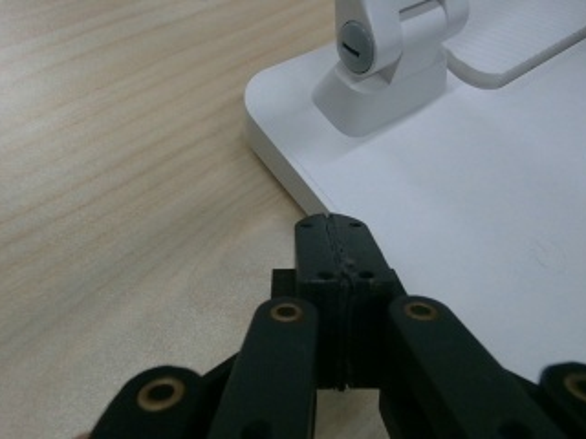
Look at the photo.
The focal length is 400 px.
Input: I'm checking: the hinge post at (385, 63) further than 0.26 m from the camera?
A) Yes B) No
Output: B
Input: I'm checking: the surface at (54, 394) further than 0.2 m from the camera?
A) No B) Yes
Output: A
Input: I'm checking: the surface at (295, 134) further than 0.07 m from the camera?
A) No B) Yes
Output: B
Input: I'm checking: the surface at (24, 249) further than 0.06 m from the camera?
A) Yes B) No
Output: A
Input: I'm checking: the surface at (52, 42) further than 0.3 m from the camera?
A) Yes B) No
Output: B
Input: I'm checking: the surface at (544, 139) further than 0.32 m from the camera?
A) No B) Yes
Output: A
